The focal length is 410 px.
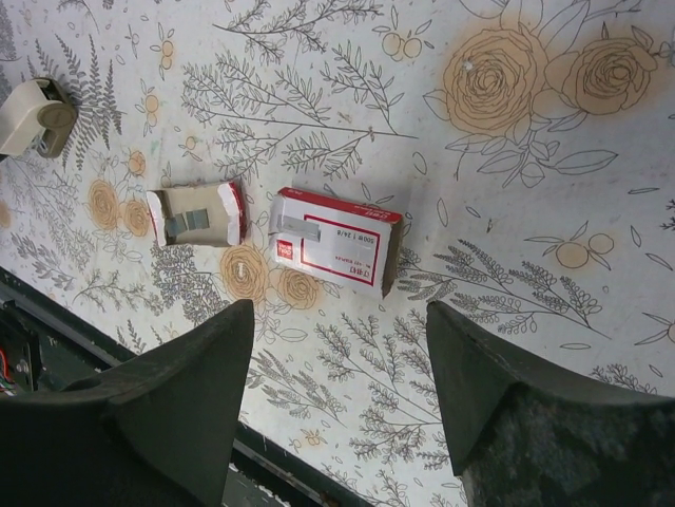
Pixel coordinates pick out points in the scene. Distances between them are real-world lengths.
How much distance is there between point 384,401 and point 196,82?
0.21 metres

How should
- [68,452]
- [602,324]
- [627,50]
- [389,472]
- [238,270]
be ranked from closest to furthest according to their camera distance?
[68,452]
[627,50]
[602,324]
[389,472]
[238,270]

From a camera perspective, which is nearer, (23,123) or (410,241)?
(410,241)

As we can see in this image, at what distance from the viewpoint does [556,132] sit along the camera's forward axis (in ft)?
0.52

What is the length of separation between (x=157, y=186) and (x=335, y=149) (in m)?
0.14

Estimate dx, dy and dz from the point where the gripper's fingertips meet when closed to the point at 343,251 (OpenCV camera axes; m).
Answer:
(0.002, -0.022, 0.052)

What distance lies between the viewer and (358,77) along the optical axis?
195mm

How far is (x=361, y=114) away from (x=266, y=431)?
20.9 cm

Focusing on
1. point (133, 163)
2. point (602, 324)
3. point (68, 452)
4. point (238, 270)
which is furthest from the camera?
point (133, 163)

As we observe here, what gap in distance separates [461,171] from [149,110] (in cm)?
21.0

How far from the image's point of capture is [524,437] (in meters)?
0.07

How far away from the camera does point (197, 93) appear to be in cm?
24.7

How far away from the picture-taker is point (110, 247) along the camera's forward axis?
0.32 m

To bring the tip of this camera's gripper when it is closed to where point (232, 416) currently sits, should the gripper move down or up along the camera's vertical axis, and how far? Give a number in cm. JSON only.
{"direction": "down", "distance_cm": 2.8}

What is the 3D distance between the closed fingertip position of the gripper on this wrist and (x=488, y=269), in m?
0.07

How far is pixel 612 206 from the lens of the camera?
0.15 meters

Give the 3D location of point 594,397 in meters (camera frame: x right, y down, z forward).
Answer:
(0.038, 0.021, 0.062)

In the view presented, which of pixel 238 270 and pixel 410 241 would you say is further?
pixel 238 270

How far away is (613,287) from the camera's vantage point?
0.523 ft

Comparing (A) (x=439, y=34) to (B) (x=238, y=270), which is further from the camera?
(B) (x=238, y=270)

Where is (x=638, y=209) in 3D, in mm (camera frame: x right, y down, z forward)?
(110, -18, 151)

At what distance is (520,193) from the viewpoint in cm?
17.0

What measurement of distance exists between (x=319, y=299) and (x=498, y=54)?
146mm

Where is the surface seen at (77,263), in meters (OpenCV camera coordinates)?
(-0.228, 0.005, 0.354)

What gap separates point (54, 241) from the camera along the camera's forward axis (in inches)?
14.43

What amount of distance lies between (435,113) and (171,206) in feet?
0.61

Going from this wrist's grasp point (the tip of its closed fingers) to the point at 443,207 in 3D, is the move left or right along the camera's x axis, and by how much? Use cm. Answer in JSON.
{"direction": "right", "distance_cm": 4.7}
